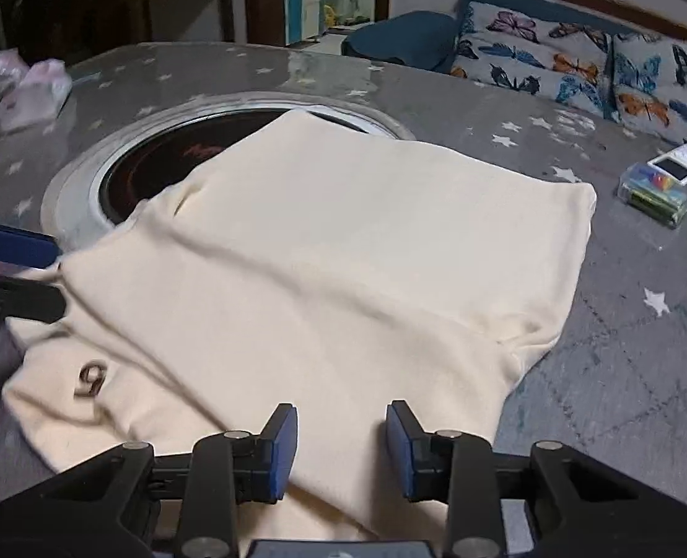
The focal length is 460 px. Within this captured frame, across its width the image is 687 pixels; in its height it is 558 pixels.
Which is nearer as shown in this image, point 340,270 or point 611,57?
point 340,270

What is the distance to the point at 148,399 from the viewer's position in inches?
6.85

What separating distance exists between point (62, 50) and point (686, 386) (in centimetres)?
348.5

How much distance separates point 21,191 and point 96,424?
289mm

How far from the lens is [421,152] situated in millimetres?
358

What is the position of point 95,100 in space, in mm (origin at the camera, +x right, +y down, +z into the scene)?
(-325, -240, 513)

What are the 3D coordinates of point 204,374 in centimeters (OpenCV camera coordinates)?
(-5.8, 3.9, 18.1)

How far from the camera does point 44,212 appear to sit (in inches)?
12.24

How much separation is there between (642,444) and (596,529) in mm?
163

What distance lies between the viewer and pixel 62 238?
28.5 cm

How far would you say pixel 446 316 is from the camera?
0.201m

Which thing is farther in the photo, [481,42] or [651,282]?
[481,42]

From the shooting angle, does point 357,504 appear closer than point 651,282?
Yes

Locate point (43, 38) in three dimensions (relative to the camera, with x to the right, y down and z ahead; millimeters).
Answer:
(-2634, -2179, 3015)

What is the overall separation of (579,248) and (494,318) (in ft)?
0.309

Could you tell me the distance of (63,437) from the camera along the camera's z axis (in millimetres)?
161

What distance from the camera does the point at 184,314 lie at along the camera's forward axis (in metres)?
0.207

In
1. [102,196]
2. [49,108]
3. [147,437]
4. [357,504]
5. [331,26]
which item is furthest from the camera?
[331,26]

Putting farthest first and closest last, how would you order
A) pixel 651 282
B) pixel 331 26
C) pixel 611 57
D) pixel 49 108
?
pixel 331 26 > pixel 611 57 > pixel 49 108 > pixel 651 282

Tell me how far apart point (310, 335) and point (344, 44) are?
1390mm

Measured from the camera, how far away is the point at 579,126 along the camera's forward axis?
466 millimetres

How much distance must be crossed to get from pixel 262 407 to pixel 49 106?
0.526 m

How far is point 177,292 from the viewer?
219mm
